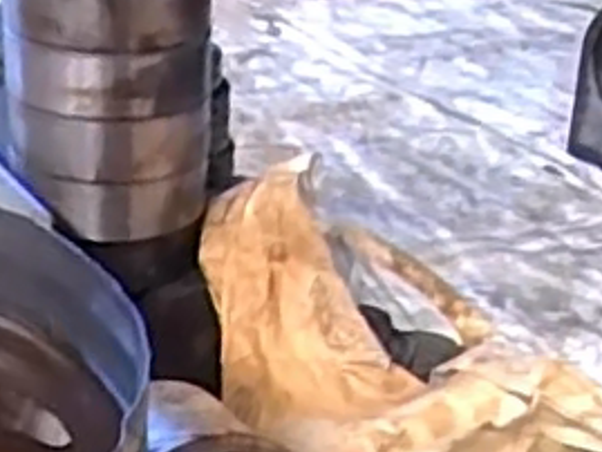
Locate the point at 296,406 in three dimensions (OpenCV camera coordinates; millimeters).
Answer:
(-4, 150, 1044)

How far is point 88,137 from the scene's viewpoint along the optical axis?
1063 millimetres

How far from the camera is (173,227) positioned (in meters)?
1.114

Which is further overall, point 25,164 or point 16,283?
point 25,164

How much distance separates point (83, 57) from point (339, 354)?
321mm

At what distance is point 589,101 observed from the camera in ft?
5.257

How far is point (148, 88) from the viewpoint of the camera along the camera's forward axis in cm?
104.0

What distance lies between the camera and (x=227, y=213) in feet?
3.678

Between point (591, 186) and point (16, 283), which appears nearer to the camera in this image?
point (16, 283)

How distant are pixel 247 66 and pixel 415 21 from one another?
27.5cm

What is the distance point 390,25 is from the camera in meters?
1.901

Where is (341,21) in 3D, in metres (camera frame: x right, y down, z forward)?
(0.061, -0.310, 1.902)

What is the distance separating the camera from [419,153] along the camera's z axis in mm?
1666

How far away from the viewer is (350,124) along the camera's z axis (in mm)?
1709

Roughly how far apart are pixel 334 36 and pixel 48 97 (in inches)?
35.21

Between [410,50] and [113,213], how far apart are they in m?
0.858

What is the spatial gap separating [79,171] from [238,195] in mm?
140

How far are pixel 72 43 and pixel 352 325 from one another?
32.5cm

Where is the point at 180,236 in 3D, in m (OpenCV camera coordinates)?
(-0.108, 0.009, 1.128)

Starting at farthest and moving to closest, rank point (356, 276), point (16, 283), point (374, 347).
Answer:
point (356, 276) > point (374, 347) > point (16, 283)

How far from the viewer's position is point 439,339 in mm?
1186

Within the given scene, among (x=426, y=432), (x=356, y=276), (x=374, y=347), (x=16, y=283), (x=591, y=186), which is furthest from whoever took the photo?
(x=591, y=186)

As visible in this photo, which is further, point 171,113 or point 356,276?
point 356,276
